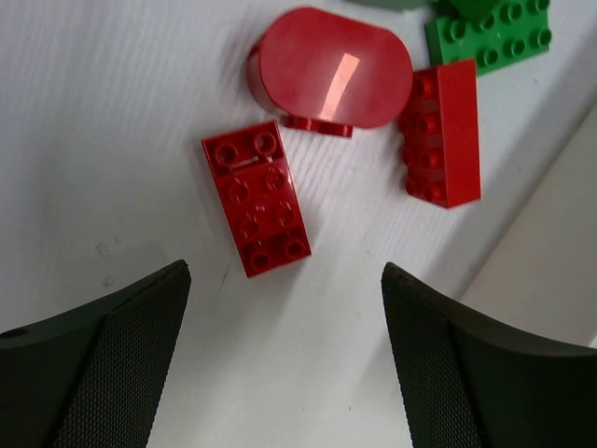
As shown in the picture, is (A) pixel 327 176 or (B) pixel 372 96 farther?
(A) pixel 327 176

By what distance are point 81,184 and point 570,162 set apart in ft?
0.83

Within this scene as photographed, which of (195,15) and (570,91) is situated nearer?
(195,15)

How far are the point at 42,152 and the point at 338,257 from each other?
0.14 metres

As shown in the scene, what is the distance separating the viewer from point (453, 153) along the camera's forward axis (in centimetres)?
16.2

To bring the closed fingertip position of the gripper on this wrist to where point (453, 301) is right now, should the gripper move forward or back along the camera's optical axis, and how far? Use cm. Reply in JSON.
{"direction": "back", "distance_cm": 4.8}

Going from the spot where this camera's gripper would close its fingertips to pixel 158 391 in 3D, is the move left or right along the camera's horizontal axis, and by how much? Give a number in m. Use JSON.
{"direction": "left", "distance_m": 0.039}

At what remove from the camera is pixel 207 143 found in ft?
0.47

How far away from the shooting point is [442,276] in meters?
0.22

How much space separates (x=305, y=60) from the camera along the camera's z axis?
0.434ft

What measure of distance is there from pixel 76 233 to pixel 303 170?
0.10 m

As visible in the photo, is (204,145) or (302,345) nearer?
(204,145)

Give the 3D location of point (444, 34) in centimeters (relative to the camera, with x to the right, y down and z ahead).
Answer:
(6.8, -9.1, 16.8)

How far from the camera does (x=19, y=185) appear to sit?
144mm

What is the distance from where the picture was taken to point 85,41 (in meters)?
0.14

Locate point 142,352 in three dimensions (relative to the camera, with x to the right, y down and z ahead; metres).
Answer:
(-0.045, 0.035, 0.105)

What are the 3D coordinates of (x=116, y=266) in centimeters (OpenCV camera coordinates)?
(-8.2, 1.7, 16.3)

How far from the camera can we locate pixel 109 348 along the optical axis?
0.287 ft

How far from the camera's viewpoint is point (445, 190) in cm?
16.7

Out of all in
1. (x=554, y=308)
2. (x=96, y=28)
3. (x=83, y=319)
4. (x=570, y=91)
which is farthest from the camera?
(x=570, y=91)

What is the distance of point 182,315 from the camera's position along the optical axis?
142 mm

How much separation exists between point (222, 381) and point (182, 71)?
0.504ft

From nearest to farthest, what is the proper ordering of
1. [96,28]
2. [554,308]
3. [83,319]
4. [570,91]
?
1. [83,319]
2. [96,28]
3. [554,308]
4. [570,91]

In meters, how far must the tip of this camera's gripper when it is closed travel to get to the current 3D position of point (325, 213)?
0.05

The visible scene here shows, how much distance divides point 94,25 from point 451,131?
149 millimetres

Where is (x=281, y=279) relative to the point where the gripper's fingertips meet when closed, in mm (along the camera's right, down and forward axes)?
(-3, 9, 39)

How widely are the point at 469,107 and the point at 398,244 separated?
78mm
